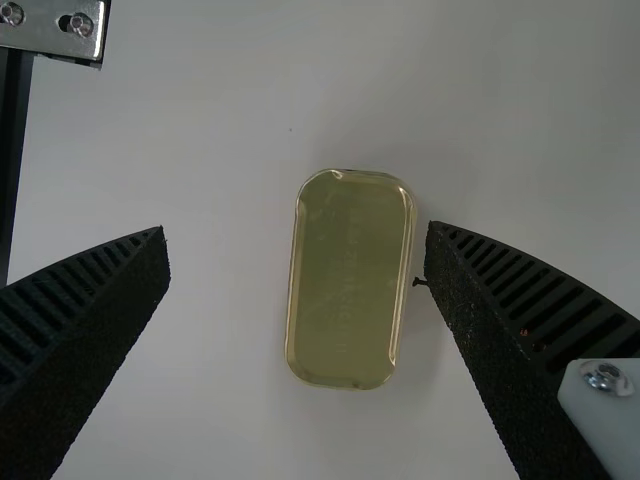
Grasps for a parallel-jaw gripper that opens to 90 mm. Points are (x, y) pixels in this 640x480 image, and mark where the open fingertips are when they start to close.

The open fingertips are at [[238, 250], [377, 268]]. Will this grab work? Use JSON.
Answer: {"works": false, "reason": "finger_hits_object"}

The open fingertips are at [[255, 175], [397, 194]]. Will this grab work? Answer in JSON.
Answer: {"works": false, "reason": "finger_hits_object"}

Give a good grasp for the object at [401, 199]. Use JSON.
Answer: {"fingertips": [[275, 264], [423, 281]]}

